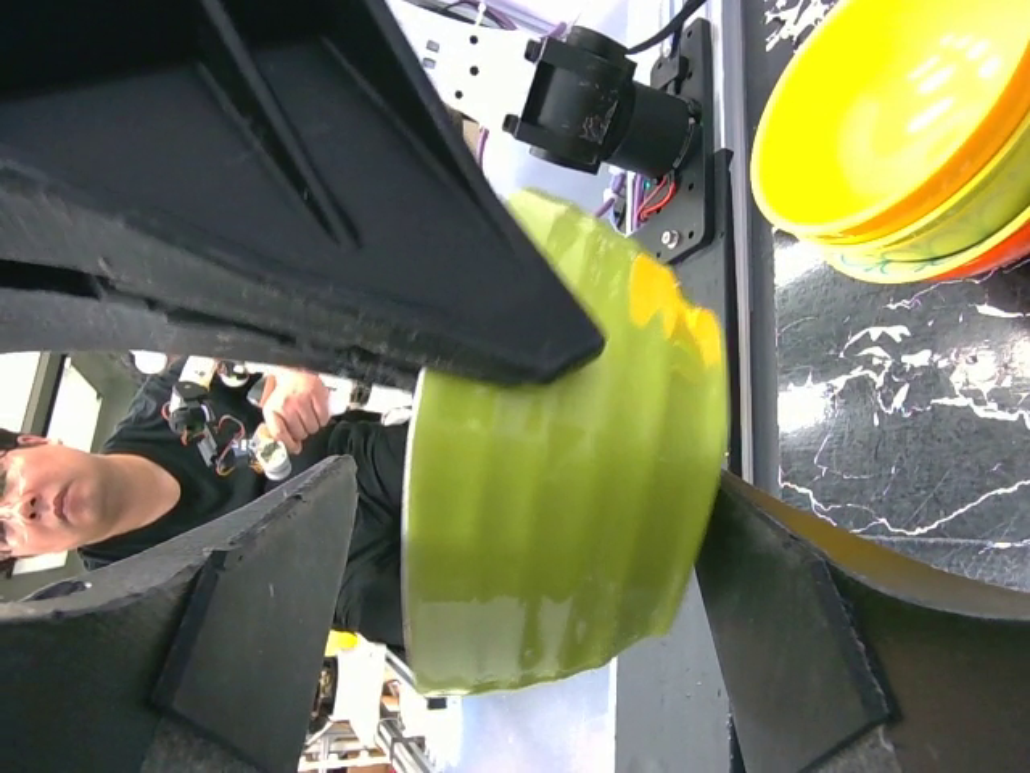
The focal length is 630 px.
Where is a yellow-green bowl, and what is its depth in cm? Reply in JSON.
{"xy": [559, 498], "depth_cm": 9.2}
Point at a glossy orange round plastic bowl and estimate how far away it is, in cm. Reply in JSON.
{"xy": [898, 100], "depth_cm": 25.0}
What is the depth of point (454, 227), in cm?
8.7
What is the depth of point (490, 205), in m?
0.089
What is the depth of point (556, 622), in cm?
10.4
